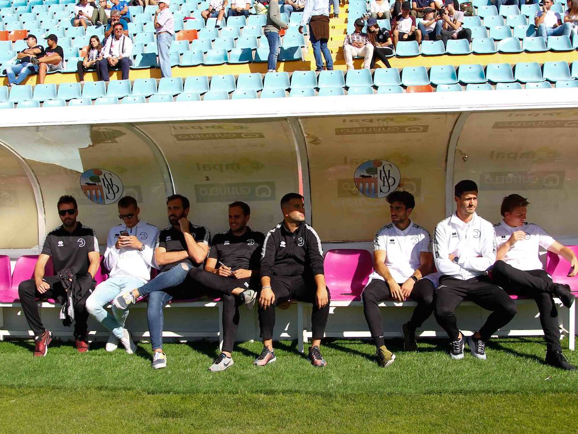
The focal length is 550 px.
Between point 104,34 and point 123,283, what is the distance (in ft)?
27.2

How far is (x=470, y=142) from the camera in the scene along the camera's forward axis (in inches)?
198

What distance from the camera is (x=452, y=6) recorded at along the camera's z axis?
10.3 meters

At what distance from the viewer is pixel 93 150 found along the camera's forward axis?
207 inches

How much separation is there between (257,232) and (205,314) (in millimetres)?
903

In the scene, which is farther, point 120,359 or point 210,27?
point 210,27

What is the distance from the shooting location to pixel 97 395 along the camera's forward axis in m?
3.65

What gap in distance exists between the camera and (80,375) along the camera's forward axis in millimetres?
4060

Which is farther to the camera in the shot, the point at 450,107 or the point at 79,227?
the point at 79,227

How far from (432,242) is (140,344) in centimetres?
277

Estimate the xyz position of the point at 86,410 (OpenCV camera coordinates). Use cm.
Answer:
(-127, 121, 340)

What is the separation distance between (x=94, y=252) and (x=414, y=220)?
3038 mm

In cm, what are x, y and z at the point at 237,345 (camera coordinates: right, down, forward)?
(-45, 112, 478)

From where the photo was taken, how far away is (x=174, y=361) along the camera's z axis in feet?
14.3

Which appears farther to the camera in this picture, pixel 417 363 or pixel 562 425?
pixel 417 363

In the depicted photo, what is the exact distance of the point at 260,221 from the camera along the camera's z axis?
551 cm

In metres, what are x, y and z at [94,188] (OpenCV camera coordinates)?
(-2.02, -0.29, 5.63)

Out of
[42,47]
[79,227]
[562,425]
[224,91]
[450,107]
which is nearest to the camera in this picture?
[562,425]

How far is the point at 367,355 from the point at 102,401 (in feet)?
6.64

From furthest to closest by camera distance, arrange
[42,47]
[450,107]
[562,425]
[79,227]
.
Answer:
[42,47] → [79,227] → [450,107] → [562,425]

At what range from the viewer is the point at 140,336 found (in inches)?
198

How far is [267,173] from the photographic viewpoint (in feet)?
17.7

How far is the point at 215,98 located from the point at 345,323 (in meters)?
4.53
